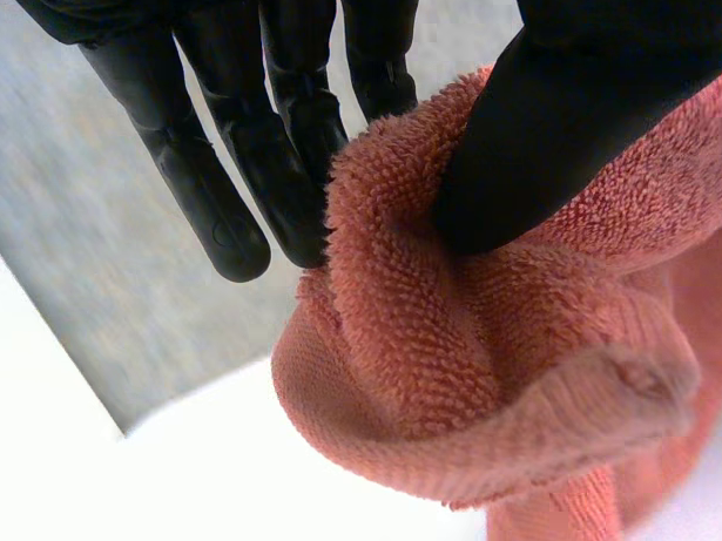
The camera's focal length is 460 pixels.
direct distance the point at (143, 374)–the point at (191, 237) (mm) = 226
camera range to the point at (126, 493) (mm) = 532
which nearer the point at (105, 216) or the point at (173, 493) = point at (173, 493)
